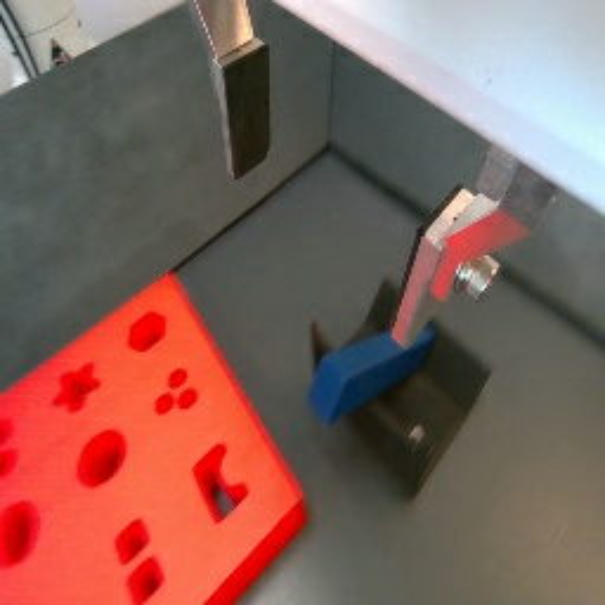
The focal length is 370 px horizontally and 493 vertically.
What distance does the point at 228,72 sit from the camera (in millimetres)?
119

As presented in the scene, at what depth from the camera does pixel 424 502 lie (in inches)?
12.14

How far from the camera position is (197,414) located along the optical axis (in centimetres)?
31.0

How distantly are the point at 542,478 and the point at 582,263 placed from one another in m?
0.17

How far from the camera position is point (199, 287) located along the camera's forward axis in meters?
0.45

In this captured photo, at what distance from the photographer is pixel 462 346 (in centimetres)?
33.4

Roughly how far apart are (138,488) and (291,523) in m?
0.12

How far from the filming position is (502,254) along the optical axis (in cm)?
41.2

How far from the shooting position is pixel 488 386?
353mm

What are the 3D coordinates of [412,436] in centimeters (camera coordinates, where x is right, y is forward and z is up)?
(10.3, 32.4, -8.6)

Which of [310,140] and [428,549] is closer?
[428,549]

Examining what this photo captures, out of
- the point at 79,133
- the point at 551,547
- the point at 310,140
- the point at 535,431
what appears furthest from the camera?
the point at 310,140

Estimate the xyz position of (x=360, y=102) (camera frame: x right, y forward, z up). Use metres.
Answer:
(0.092, 0.524, 0.216)

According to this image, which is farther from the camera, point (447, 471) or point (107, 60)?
point (107, 60)

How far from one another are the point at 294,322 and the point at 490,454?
0.694 feet

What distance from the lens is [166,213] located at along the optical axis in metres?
0.45

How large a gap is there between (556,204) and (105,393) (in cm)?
46.8

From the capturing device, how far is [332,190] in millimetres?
514

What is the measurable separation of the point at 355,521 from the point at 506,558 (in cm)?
11.6

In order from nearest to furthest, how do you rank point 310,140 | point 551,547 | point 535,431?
point 551,547
point 535,431
point 310,140

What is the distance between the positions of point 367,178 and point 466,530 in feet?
1.16

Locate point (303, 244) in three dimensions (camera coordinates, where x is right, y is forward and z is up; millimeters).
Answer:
(10, 468, 57)
